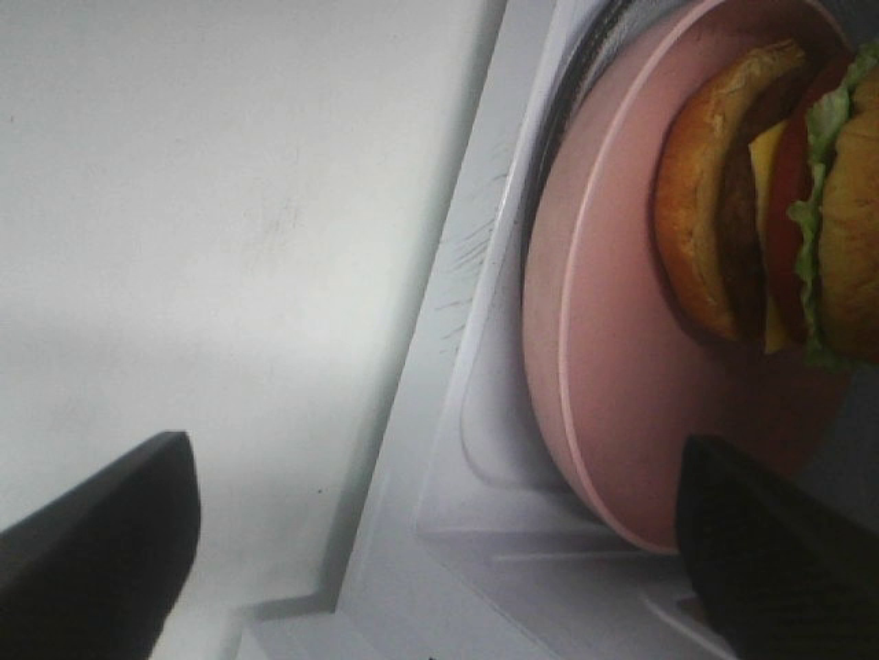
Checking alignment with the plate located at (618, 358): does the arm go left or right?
right
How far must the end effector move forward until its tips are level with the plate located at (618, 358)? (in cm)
12.8 cm
